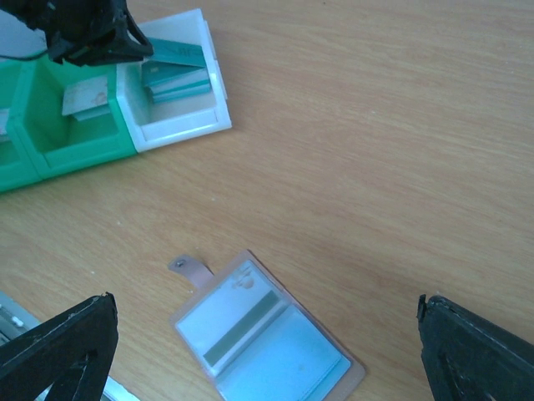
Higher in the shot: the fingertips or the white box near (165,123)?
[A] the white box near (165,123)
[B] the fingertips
[A]
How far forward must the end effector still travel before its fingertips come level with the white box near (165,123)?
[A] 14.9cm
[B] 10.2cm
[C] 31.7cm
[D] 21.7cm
[C]
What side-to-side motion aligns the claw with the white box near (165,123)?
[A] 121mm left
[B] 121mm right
[A]
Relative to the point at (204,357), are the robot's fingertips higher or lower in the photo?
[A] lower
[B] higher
[B]
